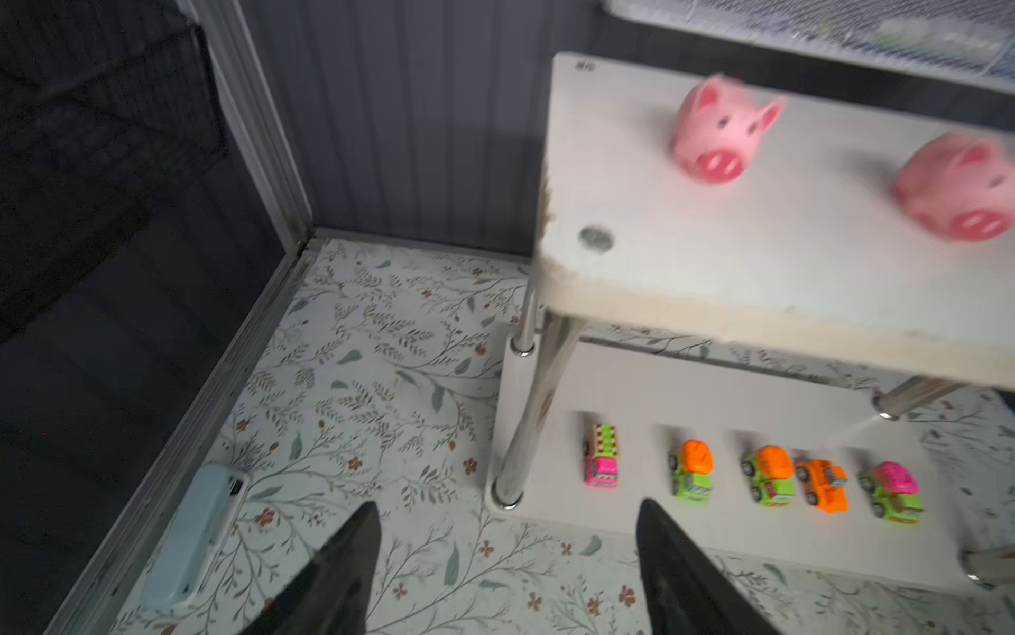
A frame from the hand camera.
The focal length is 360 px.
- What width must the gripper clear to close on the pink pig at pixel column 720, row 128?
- 3.5 cm
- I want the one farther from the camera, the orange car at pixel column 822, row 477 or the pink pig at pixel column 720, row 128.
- The orange car
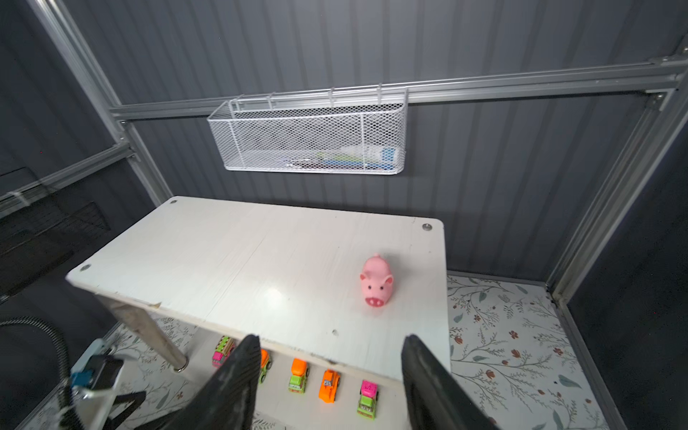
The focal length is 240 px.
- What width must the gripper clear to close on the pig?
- 3.2 cm
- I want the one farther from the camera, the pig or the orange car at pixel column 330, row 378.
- The orange car
